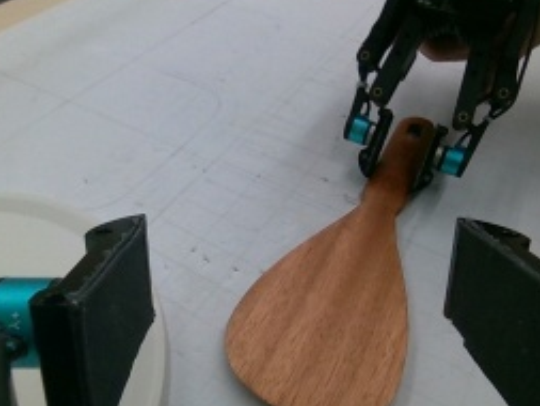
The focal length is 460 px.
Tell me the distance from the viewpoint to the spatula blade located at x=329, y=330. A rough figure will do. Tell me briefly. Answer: Around 20 centimetres.
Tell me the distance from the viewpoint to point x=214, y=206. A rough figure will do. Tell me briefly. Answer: Around 26 centimetres.
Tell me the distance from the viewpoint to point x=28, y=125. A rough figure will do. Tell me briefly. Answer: Around 31 centimetres.
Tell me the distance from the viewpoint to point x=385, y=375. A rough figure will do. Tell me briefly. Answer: Around 19 centimetres.
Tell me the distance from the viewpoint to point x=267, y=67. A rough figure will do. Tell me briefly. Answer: Around 38 centimetres.
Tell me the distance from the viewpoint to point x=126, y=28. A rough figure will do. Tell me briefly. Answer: Around 41 centimetres.
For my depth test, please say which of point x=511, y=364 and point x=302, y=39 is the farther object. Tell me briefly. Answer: Looks like point x=302, y=39.
